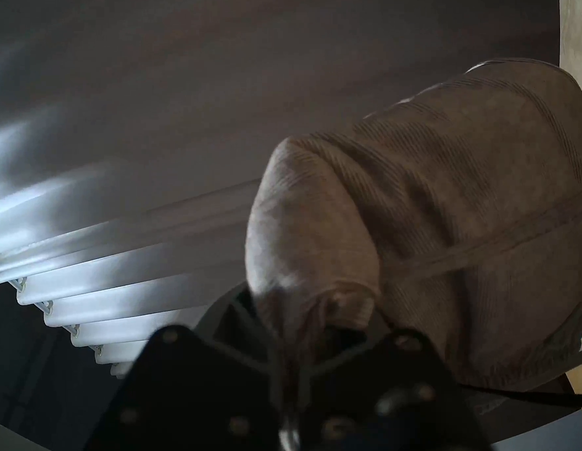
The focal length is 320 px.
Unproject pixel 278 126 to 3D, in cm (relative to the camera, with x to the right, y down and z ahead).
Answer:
(-3.7, -28.6, 90.6)

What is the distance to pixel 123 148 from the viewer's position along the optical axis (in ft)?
3.130

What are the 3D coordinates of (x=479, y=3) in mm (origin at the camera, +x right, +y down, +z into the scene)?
(477, -543, 670)

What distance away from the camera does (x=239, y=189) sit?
1.054 meters

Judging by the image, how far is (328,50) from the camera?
0.759 meters

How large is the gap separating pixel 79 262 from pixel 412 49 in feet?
4.741

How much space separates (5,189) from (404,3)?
1.489 meters

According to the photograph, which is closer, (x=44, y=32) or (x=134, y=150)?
(x=44, y=32)

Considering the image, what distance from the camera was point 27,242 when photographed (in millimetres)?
1259

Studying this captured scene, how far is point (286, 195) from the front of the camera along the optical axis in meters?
0.099

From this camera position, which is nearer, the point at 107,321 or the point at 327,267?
the point at 327,267

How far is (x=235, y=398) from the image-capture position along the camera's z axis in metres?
0.065

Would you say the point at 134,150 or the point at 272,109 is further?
the point at 134,150

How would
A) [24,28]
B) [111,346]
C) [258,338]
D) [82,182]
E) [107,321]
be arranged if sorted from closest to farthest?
1. [258,338]
2. [24,28]
3. [82,182]
4. [107,321]
5. [111,346]

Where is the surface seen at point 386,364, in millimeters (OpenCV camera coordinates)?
(21, 31, 73)

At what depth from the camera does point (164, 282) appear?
4.560ft

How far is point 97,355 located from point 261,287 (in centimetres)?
233.6

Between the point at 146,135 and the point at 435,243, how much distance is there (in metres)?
0.984

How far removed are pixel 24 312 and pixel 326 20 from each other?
11.236 ft

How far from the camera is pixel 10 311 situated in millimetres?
2528

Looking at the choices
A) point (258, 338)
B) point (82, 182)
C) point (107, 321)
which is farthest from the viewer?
point (107, 321)

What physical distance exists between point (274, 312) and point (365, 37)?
0.837 meters

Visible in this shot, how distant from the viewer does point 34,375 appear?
2.652 meters
